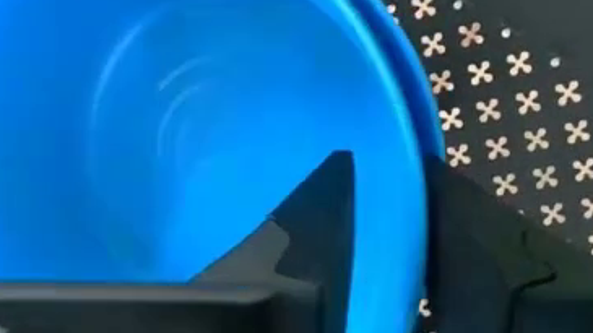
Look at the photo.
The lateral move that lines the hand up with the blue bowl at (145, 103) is 66 millimeters to the left.
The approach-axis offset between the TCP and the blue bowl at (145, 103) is 39 millimeters.
